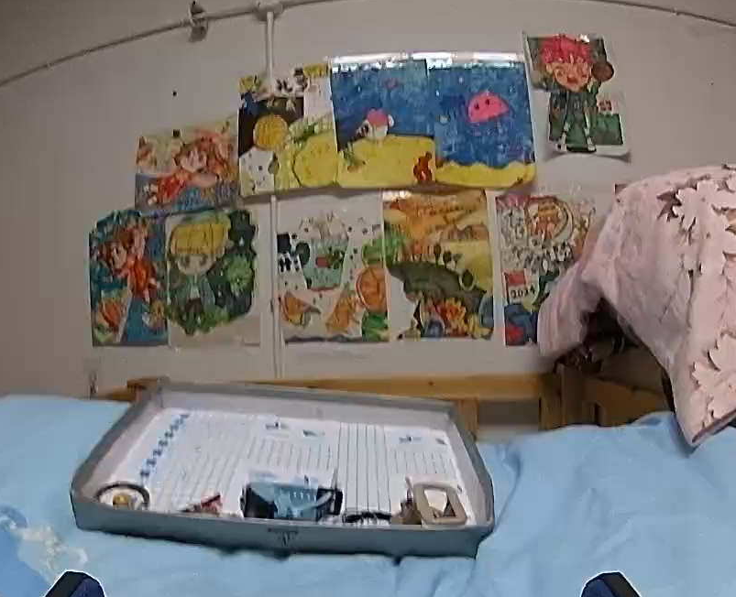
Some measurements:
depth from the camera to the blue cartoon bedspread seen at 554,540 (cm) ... 35
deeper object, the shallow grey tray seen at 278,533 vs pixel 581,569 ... shallow grey tray seen at 278,533
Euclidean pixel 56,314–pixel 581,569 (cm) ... 155
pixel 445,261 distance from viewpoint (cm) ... 135
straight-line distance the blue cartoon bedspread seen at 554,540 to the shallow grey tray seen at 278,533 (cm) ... 20
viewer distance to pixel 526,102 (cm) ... 135
